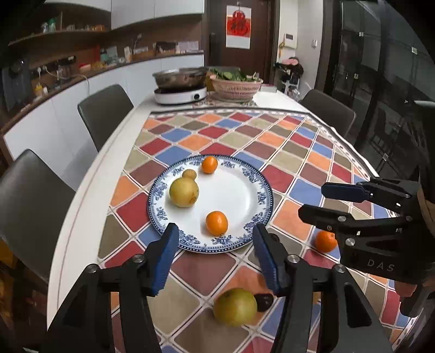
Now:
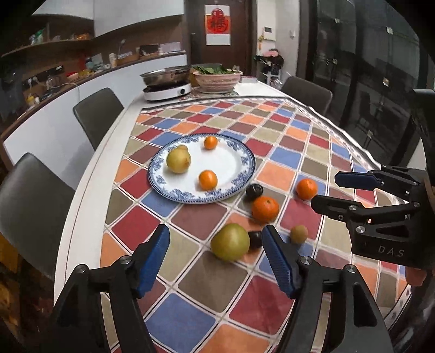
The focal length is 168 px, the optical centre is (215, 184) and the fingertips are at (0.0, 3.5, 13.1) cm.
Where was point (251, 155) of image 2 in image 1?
[268, 191]
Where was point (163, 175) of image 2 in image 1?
[165, 206]
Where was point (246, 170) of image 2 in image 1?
[262, 212]
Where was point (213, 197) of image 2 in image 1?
[220, 246]
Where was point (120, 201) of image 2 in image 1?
[116, 231]
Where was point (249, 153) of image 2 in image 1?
[267, 188]
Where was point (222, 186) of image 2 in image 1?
[232, 232]
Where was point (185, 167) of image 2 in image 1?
[191, 202]
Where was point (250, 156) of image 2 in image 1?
[268, 191]
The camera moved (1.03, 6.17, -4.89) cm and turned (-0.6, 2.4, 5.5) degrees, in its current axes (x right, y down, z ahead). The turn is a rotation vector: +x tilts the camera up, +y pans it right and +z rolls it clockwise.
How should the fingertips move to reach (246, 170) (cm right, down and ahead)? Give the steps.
Match in image 1: (262, 212)
Lens distortion: small
Corrected for the turn = (262, 212) rotated by (0.6, -2.4, -5.5) degrees = (257, 206)
Parallax in y = 206 - 170 = 36 px
Pixels from centre = 206 - 184 = 22 px
Depth = (focal length * move down - pixels from centre * move ahead) / parallax = (168 * 6.17 - 22 * (-4.89)) / 36 = (1036.56 - (-107.58)) / 36 = 1144.14 / 36 = 31.8 cm
Right of the camera = (x - centre x) * depth / focal length = (246 - 215) * 31.8 / 168 = 5.9 cm
Down from the camera = (y - centre y) * depth / focal length = (170 - 184) * 31.8 / 168 = -2.6 cm
From the fingertips = (right, down, depth) - fingertips = (5.9, -2.6, 31.8) - (0.0, 3.5, 13.1) = (5.9, -6.1, 18.7) cm
Between the fingers? no
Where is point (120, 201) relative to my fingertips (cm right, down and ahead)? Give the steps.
Match in image 1: (116, 231)
Lens distortion: too large to triangulate
Estimated depth: about 28.1 cm
Right of the camera: about -18.1 cm
Down from the camera: about 3.1 cm
From the fingertips = (right, down, depth) - fingertips = (-18.1, 3.1, 28.1) - (0.0, 3.5, 13.1) = (-18.1, -0.4, 15.0) cm
Between the fingers? no
